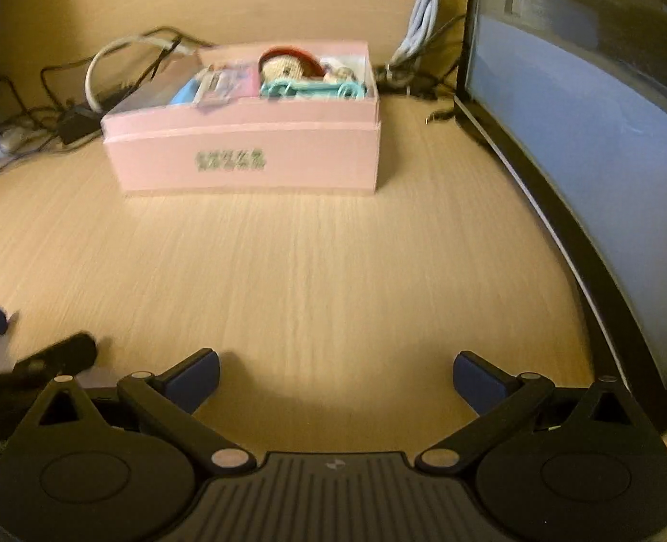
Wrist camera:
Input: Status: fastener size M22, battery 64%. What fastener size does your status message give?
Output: The status message gives a fastener size of M22.
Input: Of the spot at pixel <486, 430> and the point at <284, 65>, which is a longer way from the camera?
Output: the point at <284, 65>
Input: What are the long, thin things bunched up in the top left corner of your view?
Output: They are black and white cables.
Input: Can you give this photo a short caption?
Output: An open container of small odds and ends sits on a wooden desk in front of a black gripper.
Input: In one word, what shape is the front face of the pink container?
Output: Rectangular
